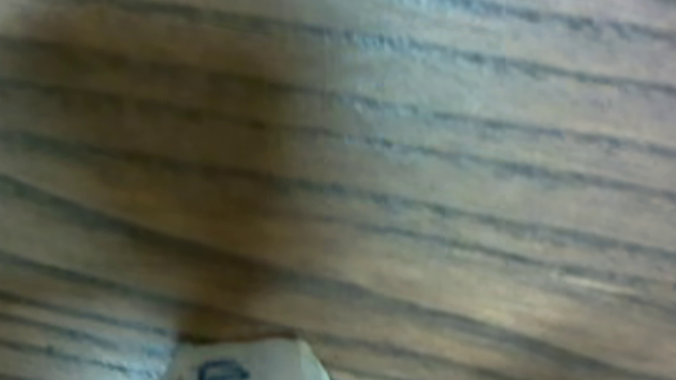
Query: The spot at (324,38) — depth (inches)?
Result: 3.7 in
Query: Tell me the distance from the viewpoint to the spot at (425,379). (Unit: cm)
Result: 10.6 cm
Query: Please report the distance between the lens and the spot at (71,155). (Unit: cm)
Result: 9.1 cm
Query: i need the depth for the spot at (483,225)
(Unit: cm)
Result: 10.3 cm
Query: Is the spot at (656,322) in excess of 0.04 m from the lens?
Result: yep
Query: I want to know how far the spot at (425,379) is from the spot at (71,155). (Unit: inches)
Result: 2.7 in
